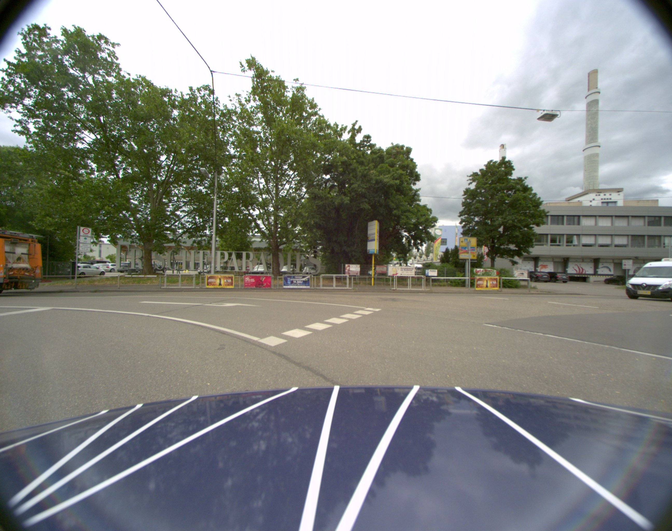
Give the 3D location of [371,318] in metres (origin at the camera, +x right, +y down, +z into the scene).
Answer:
(1.09, 1.57, 7.44)

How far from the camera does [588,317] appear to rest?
26.5ft

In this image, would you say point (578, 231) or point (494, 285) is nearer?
point (494, 285)

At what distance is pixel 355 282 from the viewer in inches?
748

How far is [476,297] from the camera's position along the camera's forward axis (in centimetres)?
1378

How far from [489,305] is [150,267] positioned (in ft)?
90.5

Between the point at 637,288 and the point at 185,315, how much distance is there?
2427cm

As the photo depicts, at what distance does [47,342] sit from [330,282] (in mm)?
15742

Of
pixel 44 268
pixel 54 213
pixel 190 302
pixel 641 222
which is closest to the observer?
pixel 190 302

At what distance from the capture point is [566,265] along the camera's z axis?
1628 inches

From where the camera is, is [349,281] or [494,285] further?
[349,281]

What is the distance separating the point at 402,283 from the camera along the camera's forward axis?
759 inches

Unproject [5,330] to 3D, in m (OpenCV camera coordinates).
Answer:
(-8.08, 1.53, 5.74)

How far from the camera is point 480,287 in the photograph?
50.9ft

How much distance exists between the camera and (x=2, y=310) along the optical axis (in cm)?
812

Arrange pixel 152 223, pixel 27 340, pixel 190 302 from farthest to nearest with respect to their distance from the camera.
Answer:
pixel 152 223 → pixel 190 302 → pixel 27 340

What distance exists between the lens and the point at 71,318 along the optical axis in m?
7.14

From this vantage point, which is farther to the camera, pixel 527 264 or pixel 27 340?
pixel 527 264

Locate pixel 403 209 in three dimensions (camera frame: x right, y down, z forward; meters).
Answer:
(5.20, -4.63, 18.52)

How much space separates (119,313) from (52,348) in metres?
3.39

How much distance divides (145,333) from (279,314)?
11.4 feet

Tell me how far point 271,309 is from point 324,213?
10471 millimetres

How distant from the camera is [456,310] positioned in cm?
895
